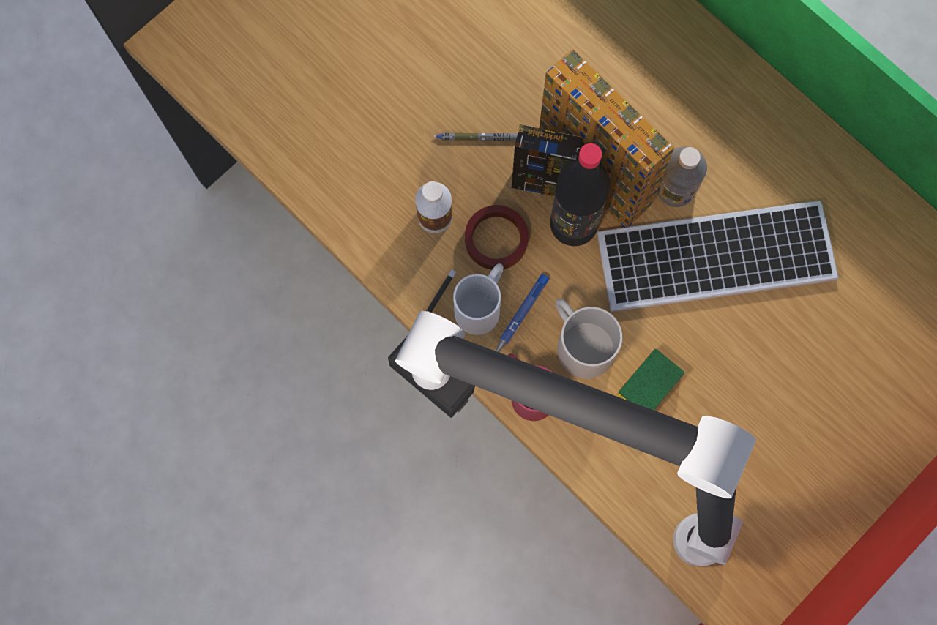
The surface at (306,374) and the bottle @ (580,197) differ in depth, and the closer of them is the bottle @ (580,197).
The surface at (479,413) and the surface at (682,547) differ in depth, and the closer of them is the surface at (682,547).
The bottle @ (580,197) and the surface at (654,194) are 0.19 m apart.
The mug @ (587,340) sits 1.92 m from the camera.
